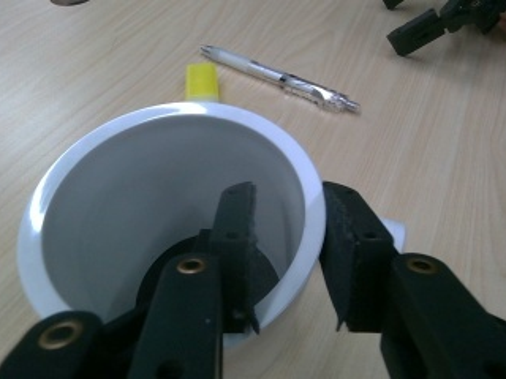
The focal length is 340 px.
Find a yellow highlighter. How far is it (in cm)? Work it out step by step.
Location: (201, 89)
Endpoints: (185, 81), (217, 81)
Size in pixels = 217 − 185 = 32 px
Real size ≈ 2.4 cm
Distance from the camera = focal length × real size ÷ size in pixels = 340 × 2.4 ÷ 32 = 25.5 cm
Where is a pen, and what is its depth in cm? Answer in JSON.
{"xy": [332, 100], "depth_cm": 26.1}
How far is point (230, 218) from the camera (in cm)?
8.3
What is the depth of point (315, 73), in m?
0.292
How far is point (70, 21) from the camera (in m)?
0.343
